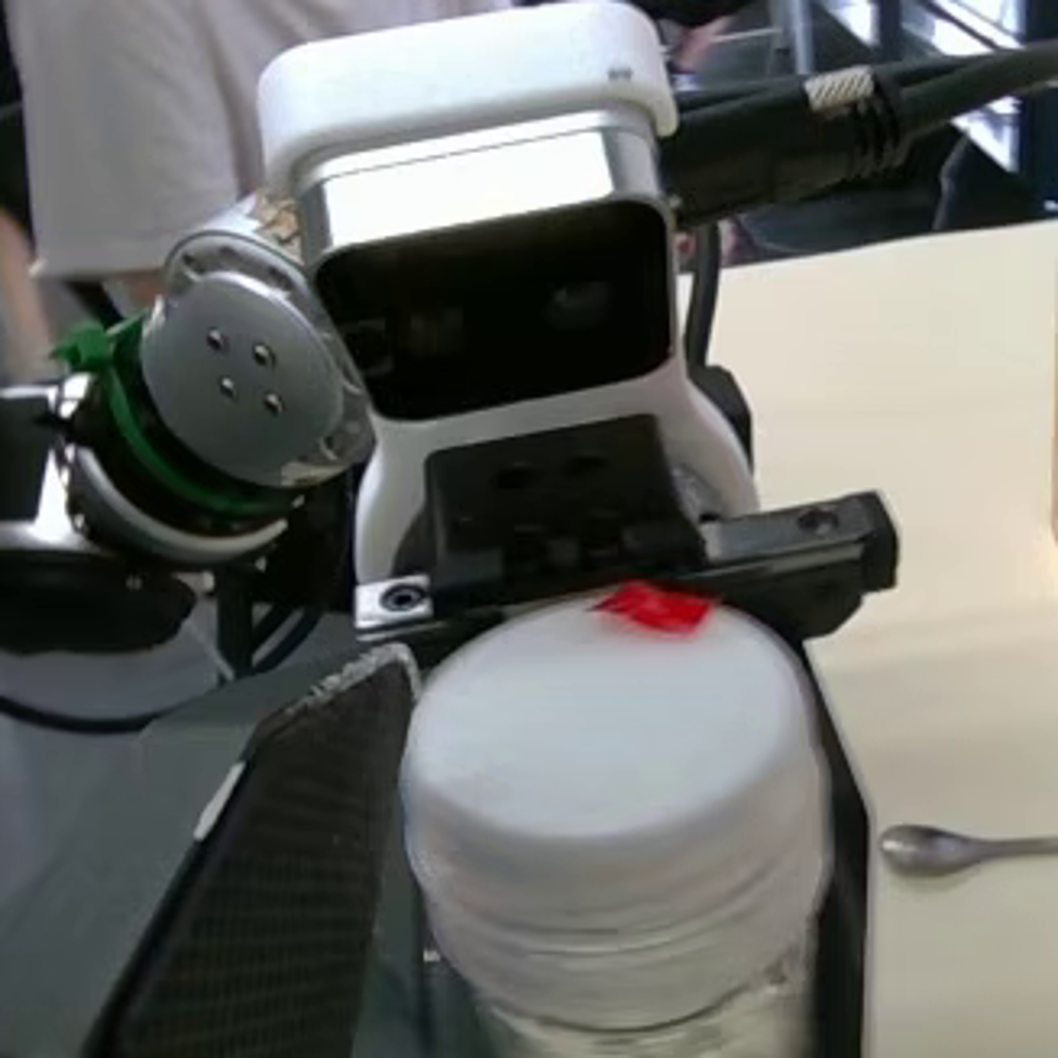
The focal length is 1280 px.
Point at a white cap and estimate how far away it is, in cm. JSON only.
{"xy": [616, 800], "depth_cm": 10.3}
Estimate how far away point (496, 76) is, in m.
0.143
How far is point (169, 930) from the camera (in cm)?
6.1
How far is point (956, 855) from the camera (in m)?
0.343
